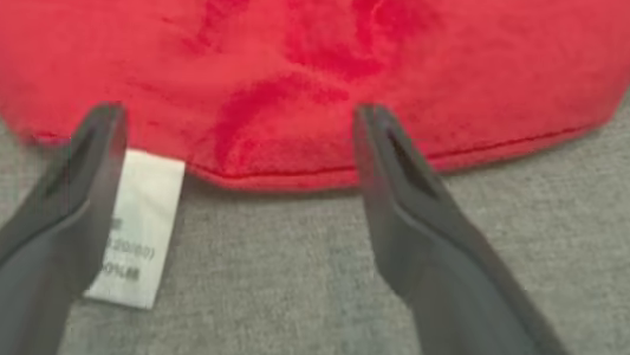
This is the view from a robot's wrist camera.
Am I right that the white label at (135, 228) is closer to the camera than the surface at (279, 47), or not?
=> Yes
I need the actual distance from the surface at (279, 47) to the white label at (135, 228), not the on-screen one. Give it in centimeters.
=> ~6.2 centimeters
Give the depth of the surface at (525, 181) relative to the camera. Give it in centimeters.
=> 15.0 centimeters or so.
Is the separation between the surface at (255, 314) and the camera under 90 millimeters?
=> No
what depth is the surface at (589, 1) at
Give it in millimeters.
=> The depth is 150 millimeters.
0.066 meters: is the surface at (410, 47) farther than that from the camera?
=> Yes
